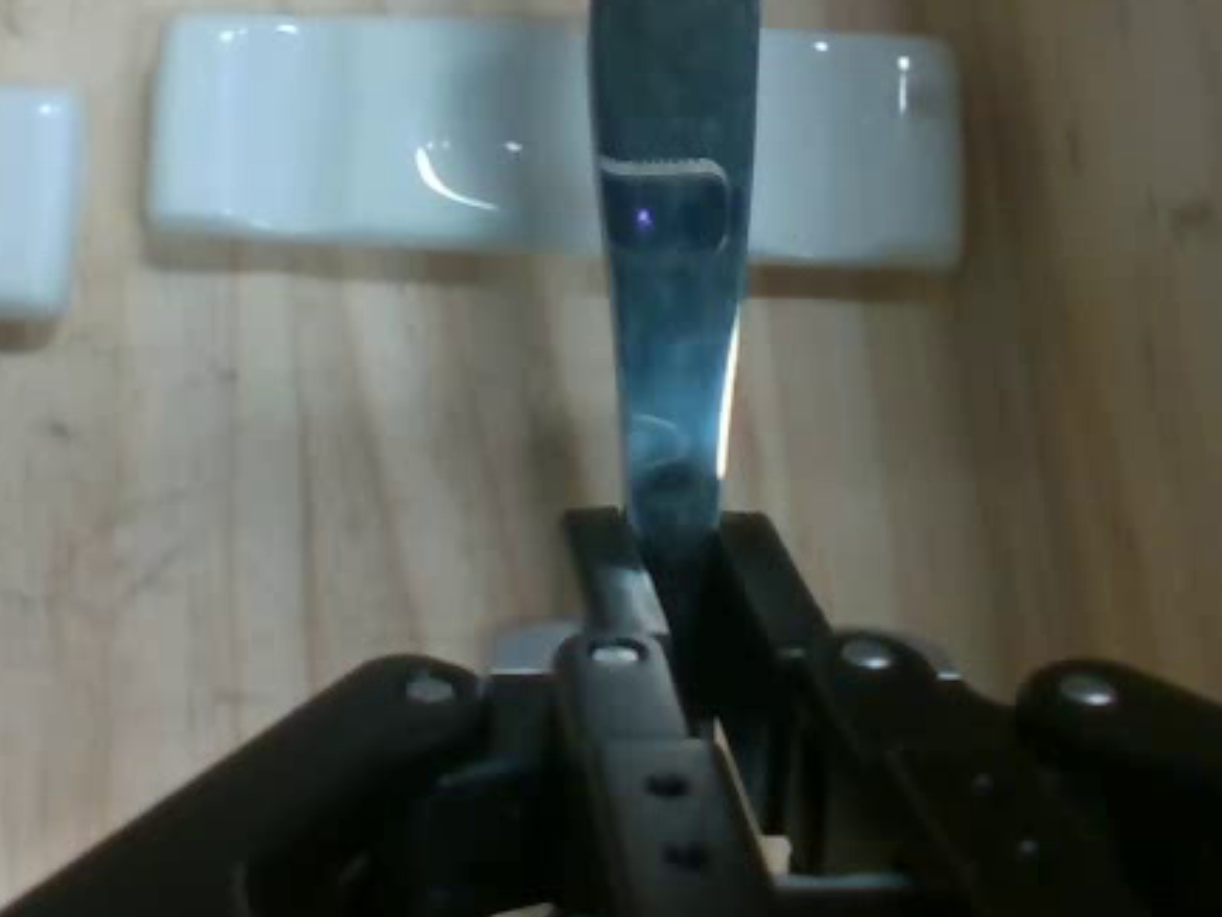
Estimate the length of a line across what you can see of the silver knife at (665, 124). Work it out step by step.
Actual span ≈ 1.6 cm
Opposite edges: (595, 122), (756, 128)
Apparent span = √((756 - 595)² + (128 - 122)²) = 161 px
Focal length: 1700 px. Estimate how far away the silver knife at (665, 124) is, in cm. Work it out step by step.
Depth = focal length · actual span / apparent span = 1700 · 1.6 / 161 = 16.9 cm
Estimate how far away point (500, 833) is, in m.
0.132
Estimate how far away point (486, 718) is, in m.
0.134
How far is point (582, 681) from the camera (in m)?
0.133
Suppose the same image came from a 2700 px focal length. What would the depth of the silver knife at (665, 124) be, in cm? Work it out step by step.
Depth = focal length · actual span / apparent span = 2700 · 1.6 / 161 = 26.8 cm
